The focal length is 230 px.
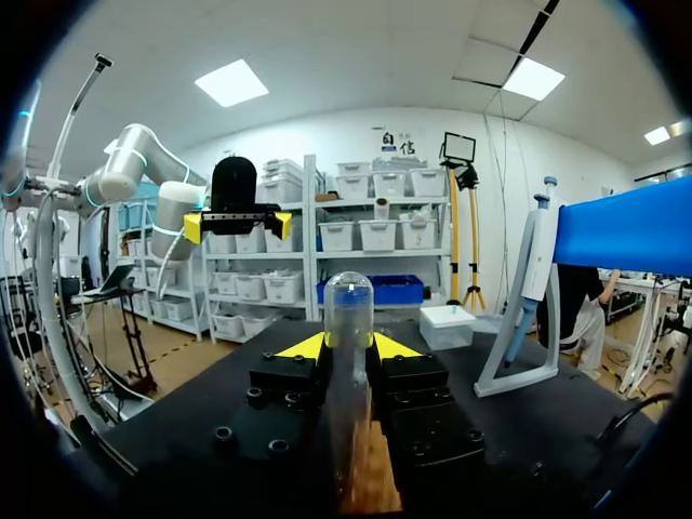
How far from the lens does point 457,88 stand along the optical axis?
5.710 ft

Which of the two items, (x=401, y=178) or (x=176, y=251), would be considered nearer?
(x=176, y=251)

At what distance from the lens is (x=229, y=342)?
210.1 centimetres

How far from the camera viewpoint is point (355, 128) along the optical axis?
2.329 m

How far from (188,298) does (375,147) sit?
10.035 ft

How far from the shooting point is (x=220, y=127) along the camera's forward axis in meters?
2.342

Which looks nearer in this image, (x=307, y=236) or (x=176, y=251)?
(x=176, y=251)

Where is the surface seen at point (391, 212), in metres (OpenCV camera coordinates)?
(0.367, -0.356, 1.989)

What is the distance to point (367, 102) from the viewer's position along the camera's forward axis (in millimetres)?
2179

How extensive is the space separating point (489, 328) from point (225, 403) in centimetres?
55.9

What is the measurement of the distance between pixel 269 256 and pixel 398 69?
212.3 centimetres

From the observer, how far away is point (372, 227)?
1.707 metres

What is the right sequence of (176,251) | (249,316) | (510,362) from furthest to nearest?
(249,316), (176,251), (510,362)

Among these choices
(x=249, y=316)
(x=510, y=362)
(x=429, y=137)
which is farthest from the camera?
(x=429, y=137)

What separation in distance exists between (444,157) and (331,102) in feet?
4.945

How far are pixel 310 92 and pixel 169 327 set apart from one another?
3428 mm

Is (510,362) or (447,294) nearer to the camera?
(510,362)

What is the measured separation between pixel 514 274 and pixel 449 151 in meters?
1.617

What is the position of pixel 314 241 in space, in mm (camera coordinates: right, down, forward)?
(-300, -89, 1863)

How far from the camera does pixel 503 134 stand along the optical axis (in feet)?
6.840

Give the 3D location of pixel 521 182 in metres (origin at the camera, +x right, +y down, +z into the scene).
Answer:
(2.050, -0.842, 2.073)

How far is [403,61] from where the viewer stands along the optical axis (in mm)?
1472

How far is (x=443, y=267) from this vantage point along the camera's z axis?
214.0cm
